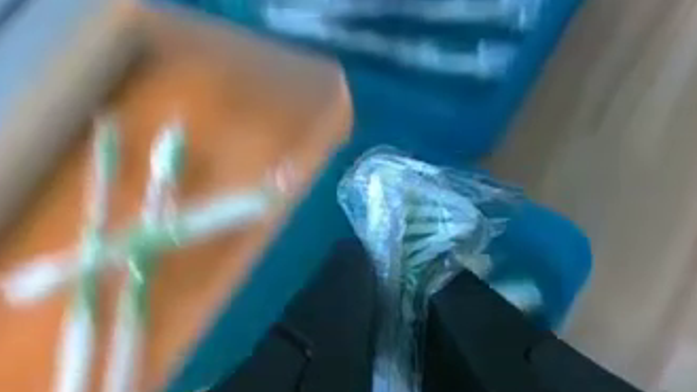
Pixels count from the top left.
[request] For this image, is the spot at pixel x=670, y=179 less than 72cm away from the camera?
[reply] Yes.
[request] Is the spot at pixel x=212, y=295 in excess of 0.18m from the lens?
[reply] Yes.
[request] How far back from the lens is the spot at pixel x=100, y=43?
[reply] It's 42.7cm away.
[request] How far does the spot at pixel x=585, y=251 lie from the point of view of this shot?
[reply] Its depth is about 28.4cm.
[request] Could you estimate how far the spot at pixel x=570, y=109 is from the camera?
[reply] That's 38.8cm.
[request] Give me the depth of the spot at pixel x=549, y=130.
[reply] 38.4cm from the camera.
